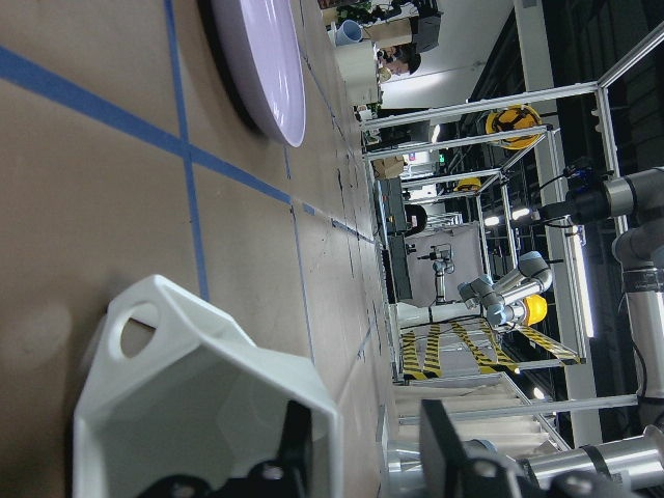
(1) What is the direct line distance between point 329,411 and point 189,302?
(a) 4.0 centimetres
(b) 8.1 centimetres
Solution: (b)
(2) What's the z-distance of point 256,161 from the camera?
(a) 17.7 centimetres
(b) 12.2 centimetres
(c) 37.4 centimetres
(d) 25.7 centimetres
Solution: (c)
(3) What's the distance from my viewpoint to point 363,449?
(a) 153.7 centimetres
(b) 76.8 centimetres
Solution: (b)
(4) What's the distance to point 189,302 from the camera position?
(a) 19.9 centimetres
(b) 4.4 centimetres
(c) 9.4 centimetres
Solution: (a)
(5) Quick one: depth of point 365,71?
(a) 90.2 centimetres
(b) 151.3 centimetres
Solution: (b)
